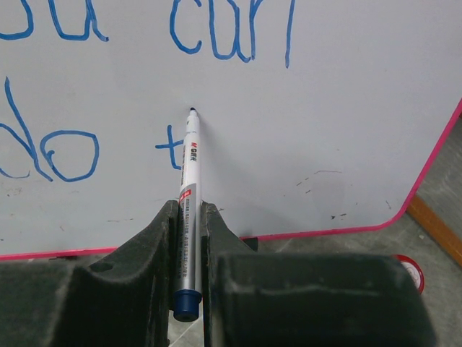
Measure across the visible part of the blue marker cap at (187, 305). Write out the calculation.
Actual size ≈ 1.0 cm
Edge pixels: (187, 322), (188, 289)
Size in pixels = √((188 - 187)² + (322 - 289)²) = 33 px
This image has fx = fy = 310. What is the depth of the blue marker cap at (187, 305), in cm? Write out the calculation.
Distance from the camera = focal length × actual size / size in pixels = 310 × 1.0 / 33 = 9.4 cm
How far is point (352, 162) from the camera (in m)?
0.254
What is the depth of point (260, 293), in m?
0.032
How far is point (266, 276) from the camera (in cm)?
3.3
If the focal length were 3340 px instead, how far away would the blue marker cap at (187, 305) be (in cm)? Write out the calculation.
Distance from the camera = focal length × actual size / size in pixels = 3340 × 1.0 / 33 = 101.2 cm
